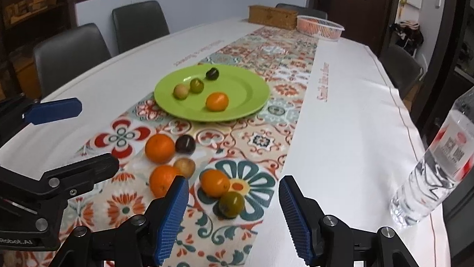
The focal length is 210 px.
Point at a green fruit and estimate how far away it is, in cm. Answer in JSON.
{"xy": [231, 203], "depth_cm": 20.1}
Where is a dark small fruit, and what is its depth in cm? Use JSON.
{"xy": [184, 143], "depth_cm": 27.1}
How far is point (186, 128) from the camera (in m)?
0.324
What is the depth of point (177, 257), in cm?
16.9
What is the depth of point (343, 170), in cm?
26.8
